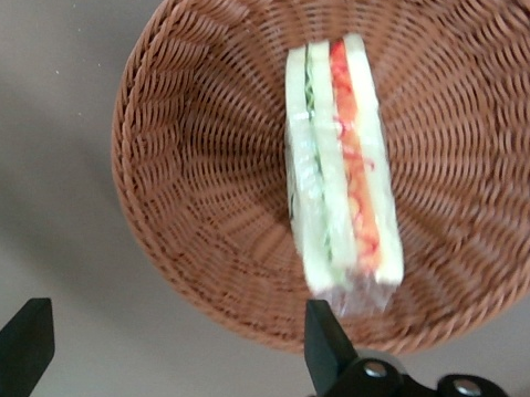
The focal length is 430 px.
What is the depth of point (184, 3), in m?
0.250
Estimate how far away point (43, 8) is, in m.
0.323
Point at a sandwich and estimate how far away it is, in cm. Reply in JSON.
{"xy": [344, 179], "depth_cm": 22.5}
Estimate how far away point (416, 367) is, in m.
0.368
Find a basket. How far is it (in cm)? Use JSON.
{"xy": [189, 129], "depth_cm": 32.4}
